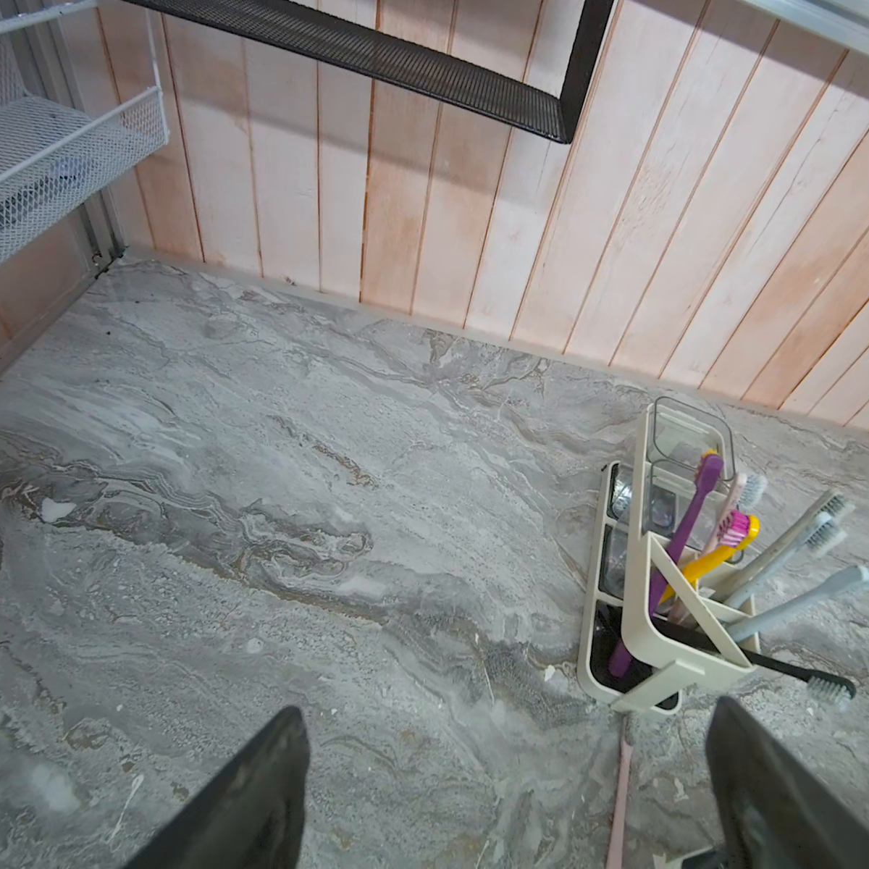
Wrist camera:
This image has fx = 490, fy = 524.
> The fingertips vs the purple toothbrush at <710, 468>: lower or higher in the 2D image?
lower
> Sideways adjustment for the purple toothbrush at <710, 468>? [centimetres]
13.1 centimetres to the right
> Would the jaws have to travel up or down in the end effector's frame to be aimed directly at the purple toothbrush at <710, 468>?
down
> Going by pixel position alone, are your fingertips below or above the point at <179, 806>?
above
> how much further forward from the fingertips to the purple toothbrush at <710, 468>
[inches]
8.3 inches
